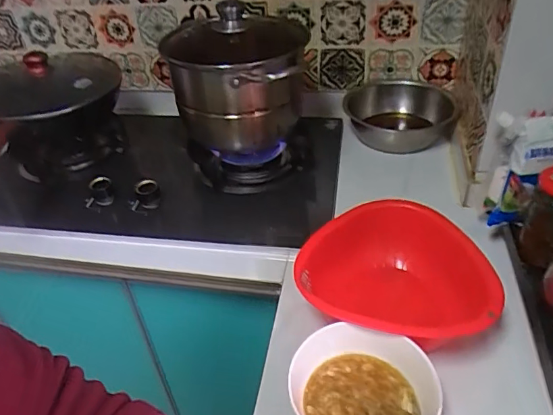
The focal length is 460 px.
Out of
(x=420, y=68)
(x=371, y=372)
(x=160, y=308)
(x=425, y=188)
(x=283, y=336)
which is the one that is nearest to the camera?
(x=371, y=372)

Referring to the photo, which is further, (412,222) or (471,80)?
(471,80)

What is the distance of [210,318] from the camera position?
2.725 ft

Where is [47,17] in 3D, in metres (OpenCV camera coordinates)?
(-0.543, -0.449, 1.072)

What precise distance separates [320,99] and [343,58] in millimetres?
124

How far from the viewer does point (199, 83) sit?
2.392 ft

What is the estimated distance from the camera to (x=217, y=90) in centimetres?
73.2

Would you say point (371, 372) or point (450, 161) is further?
point (450, 161)

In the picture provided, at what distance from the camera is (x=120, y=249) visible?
0.809 m

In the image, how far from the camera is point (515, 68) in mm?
679

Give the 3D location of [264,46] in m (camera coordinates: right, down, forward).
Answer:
(-0.021, -0.274, 0.794)

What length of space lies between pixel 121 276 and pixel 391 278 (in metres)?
0.437

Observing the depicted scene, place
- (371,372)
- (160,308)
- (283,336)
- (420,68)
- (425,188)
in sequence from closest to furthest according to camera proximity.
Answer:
1. (371,372)
2. (283,336)
3. (160,308)
4. (425,188)
5. (420,68)

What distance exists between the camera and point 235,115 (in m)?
0.758

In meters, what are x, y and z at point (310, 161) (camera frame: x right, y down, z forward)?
(0.065, -0.089, 0.908)

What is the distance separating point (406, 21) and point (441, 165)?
371mm

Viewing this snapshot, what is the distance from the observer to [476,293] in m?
0.657

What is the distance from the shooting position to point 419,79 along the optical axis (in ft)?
3.624

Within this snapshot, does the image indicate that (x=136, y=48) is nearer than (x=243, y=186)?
No

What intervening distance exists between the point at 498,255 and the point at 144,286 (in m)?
0.593

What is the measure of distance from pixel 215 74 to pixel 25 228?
0.454 m

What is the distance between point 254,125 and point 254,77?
0.103 m

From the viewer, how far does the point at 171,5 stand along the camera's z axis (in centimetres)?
101.8
